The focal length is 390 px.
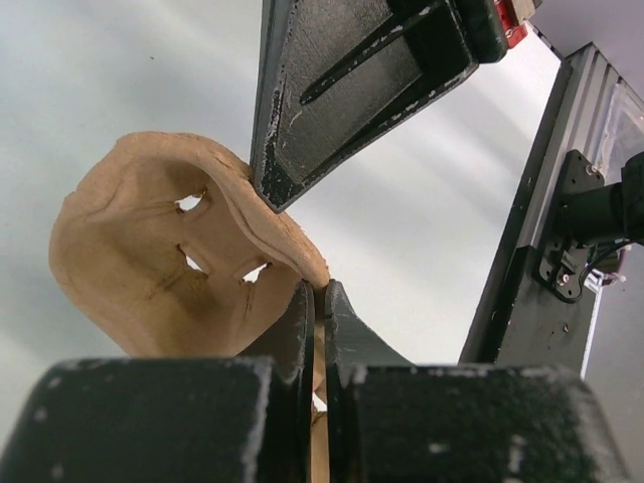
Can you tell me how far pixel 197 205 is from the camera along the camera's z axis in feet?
0.56

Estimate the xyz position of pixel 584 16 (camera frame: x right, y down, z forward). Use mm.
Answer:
(378, -333, 569)

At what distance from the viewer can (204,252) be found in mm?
182

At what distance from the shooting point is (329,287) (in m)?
0.14

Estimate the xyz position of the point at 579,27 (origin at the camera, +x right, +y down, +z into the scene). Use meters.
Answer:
(0.380, -0.325, 0.584)

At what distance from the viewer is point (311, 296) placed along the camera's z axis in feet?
0.42

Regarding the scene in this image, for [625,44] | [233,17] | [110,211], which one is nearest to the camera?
[110,211]

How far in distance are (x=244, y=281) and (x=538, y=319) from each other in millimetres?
373

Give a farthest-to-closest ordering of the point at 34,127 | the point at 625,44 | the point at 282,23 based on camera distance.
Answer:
1. the point at 625,44
2. the point at 34,127
3. the point at 282,23

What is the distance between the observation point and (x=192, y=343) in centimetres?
17.7

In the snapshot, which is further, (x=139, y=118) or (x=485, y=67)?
(x=485, y=67)

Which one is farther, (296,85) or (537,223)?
(537,223)

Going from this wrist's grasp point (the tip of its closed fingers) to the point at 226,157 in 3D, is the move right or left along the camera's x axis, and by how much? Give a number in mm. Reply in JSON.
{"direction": "left", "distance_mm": 31}

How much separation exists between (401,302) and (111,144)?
269 mm

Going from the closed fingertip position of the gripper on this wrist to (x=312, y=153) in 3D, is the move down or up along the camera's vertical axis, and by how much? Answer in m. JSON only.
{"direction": "up", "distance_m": 0.047}

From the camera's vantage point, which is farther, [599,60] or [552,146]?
[599,60]

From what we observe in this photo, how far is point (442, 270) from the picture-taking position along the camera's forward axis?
0.39 metres

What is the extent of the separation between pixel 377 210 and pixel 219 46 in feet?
0.65

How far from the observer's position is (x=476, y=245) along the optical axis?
1.366ft

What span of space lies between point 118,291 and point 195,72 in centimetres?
22.1

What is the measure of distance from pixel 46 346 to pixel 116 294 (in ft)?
0.41

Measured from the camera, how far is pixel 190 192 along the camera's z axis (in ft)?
0.54

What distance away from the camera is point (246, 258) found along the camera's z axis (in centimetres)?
17.8

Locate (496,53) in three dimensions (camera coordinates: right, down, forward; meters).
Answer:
(0.051, -0.057, 0.117)

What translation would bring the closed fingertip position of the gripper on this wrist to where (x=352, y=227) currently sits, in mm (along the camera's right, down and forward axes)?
(26, -33, 204)

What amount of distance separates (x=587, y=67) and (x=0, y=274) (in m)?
0.73

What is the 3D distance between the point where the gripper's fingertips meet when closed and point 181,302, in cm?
7.3
